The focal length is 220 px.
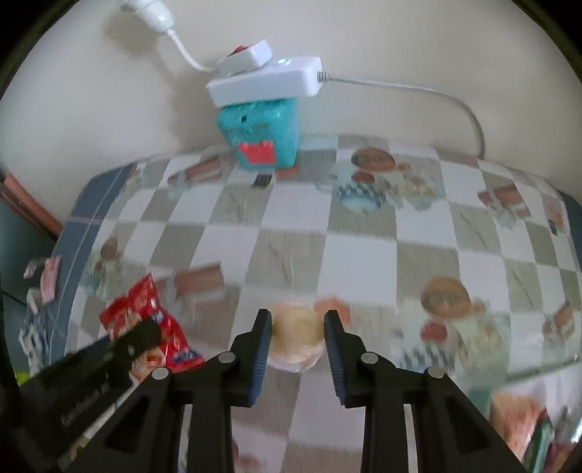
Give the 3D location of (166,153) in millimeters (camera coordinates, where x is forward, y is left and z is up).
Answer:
(327, 233, 188)

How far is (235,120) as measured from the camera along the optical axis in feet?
0.61

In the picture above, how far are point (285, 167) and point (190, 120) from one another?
0.597ft

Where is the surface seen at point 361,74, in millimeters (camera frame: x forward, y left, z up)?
(179, -73, 203)

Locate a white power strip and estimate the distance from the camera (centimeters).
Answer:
(268, 82), 15.5 centimeters

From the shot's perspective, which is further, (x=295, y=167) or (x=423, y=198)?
(x=295, y=167)

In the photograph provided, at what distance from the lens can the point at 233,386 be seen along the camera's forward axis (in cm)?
6.7

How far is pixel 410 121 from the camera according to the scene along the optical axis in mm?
219

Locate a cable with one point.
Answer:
(465,107)

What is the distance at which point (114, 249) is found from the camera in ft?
0.83

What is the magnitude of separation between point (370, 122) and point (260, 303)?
252mm

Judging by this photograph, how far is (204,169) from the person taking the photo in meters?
0.28

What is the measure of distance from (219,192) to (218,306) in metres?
0.14

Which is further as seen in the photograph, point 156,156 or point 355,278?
point 156,156

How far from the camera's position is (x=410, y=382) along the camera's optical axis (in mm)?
64

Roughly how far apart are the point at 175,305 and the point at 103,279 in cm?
16.0

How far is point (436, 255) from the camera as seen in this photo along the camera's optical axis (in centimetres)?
17.8

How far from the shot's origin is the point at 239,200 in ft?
0.80

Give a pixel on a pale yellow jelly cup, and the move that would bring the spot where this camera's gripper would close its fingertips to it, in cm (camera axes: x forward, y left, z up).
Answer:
[296,337], offset (-2.1, 0.0, -0.5)

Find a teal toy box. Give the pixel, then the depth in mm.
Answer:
(265, 135), 201 mm

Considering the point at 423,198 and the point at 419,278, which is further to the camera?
the point at 423,198
